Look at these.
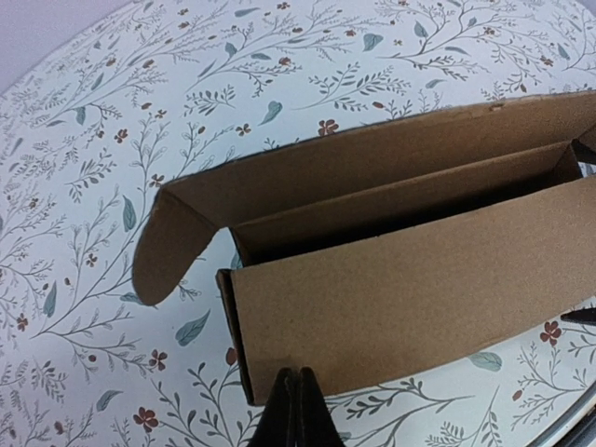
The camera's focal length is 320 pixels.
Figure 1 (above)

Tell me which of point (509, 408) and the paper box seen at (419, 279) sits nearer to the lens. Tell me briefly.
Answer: The paper box seen at (419, 279) is nearer.
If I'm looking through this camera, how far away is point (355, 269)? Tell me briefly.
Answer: 0.103 metres.
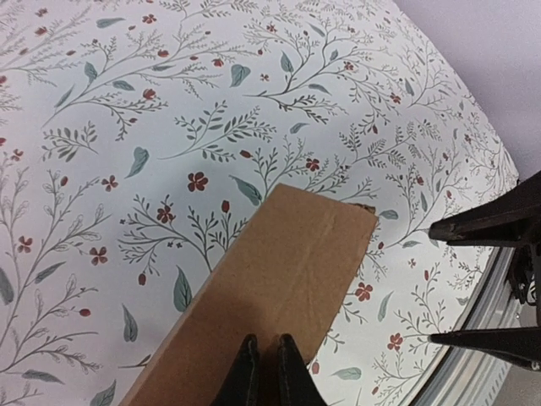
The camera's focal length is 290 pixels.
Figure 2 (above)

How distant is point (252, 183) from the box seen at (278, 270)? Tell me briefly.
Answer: Best guess: 0.134 metres.
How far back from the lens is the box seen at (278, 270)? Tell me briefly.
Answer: The box seen at (278, 270) sits about 0.106 metres away.
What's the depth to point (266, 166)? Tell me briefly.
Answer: The depth is 0.243 metres.
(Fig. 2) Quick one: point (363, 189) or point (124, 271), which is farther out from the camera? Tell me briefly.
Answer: Point (363, 189), by depth.
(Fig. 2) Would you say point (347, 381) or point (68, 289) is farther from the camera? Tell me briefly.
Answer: My answer is point (347, 381).
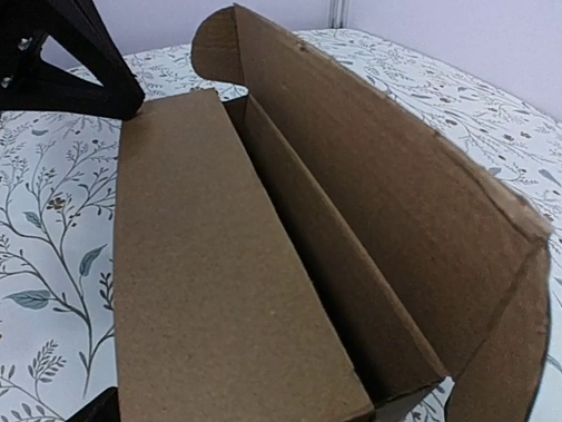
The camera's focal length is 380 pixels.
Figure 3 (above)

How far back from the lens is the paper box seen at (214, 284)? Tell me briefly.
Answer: Estimated at 0.091 metres.
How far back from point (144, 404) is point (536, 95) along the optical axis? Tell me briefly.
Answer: Close to 0.422 metres.
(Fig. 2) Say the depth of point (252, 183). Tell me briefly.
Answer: I'd estimate 0.233 metres.
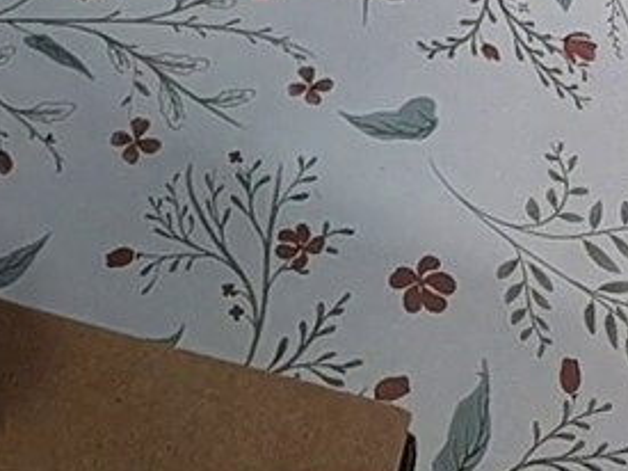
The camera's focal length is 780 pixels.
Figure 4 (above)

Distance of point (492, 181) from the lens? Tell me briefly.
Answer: Depth: 0.222 metres.
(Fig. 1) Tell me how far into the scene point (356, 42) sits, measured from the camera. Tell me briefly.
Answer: Maybe 0.278 metres.
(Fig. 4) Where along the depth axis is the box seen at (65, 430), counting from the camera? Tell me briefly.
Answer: 0.109 metres.
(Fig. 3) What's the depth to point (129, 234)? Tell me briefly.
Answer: Roughly 0.105 metres from the viewpoint.
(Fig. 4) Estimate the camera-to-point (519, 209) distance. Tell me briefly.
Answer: It's about 0.219 metres away.
